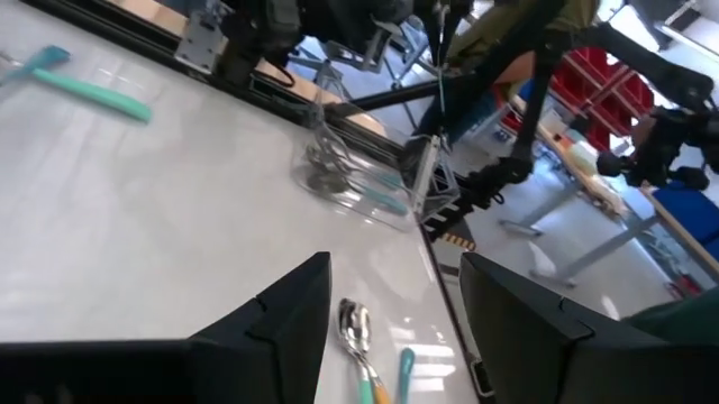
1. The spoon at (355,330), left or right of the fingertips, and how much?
Left: 0.8 inches
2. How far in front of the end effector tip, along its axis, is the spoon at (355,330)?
9.4 inches
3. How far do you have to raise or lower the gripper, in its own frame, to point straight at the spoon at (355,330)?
Down: 8.5 inches
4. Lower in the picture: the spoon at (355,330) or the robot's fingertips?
The spoon at (355,330)
